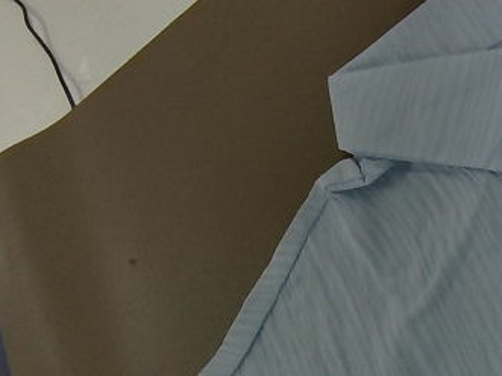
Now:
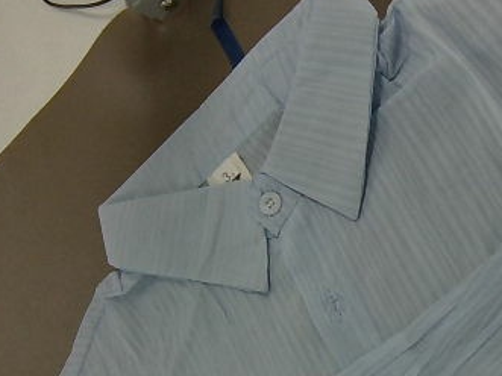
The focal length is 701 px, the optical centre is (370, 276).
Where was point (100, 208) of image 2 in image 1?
[332, 78]
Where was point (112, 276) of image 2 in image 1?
[345, 164]
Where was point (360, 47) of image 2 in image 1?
out of view
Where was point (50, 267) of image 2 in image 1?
[243, 157]
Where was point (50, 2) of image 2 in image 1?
out of view
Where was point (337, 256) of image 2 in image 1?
out of view
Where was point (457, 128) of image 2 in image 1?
out of view
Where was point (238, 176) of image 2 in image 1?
out of view
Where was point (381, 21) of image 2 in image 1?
out of view
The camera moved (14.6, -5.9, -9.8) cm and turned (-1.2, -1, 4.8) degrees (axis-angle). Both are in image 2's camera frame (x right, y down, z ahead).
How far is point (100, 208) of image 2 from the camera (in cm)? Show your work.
Match in image 1: (332, 78)
Lens distortion: small
Corrected for the turn = (332, 78) rotated by (1.2, 1, -4.8) degrees = (327, 66)
Disparity in x = 327 - 100 = 227 px
Pixels from centre = 327 - 370 = -43 px
Depth = (focal length * move right - pixels from centre * move ahead) / disparity = (701 * 14.6 - (-43) * (-9.8)) / 227 = (10234.6 - 421.4) / 227 = 9813.2 / 227 = 43.2 cm
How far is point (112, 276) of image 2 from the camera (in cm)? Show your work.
Match in image 1: (345, 164)
Lens distortion: small
Corrected for the turn = (345, 164) rotated by (1.2, 1, -4.8) degrees = (347, 151)
Disparity in x = 347 - 112 = 235 px
Pixels from centre = 347 - 370 = -23 px
Depth = (focal length * move right - pixels from centre * move ahead) / disparity = (701 * 14.6 - (-23) * (-9.8)) / 235 = (10234.6 - 225.4) / 235 = 10009.2 / 235 = 42.6 cm
